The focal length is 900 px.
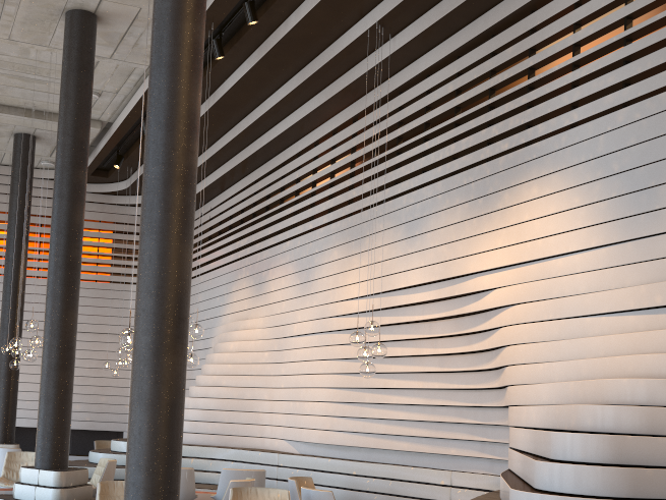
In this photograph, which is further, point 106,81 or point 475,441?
point 106,81

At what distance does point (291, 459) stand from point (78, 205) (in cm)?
433

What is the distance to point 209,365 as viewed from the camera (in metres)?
13.9

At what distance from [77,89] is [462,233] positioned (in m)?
4.73

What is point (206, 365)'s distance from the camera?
14023 millimetres

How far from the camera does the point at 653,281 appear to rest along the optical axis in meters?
6.72

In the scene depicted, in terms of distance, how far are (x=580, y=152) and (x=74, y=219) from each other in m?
5.55

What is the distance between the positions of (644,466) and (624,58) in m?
3.36

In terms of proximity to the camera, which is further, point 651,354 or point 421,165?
point 421,165

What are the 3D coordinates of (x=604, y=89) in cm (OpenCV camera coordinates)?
(215, -126, 749)

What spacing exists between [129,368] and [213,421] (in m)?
5.28

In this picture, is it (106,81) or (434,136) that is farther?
(106,81)

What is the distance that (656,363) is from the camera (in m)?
6.09

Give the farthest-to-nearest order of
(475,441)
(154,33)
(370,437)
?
(370,437) > (475,441) > (154,33)

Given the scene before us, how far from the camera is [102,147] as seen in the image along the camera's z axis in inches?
621

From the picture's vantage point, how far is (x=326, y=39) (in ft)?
34.9

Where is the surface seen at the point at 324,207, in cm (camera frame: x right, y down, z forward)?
(-12, -56, 1200)

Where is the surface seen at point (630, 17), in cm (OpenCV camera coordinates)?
(233, -181, 747)

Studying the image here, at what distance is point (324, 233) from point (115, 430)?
8.19 metres

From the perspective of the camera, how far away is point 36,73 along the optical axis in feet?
42.3

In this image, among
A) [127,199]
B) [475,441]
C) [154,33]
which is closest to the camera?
[154,33]

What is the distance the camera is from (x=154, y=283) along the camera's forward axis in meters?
5.92

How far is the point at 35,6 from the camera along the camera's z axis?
10.4 metres
